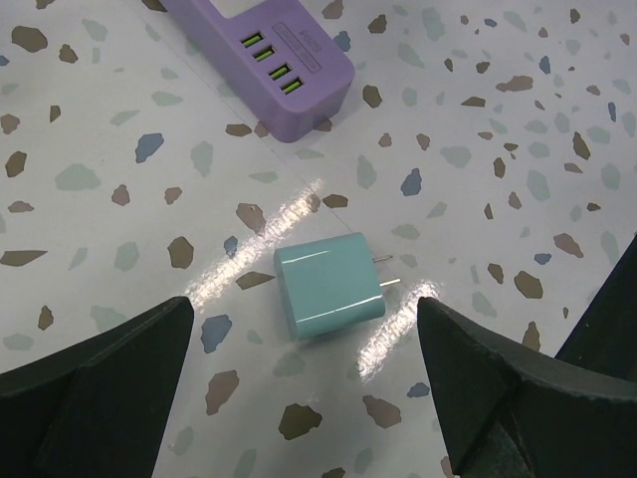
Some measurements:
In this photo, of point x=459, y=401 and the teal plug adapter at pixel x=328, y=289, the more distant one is the teal plug adapter at pixel x=328, y=289.
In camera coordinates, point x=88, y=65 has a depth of 20.8 cm.
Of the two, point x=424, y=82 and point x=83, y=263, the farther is point x=424, y=82.
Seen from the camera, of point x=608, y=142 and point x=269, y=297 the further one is point x=608, y=142.
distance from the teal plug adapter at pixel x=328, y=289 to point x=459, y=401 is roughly 7.8 cm
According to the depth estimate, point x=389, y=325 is 19.9 cm from the camera.
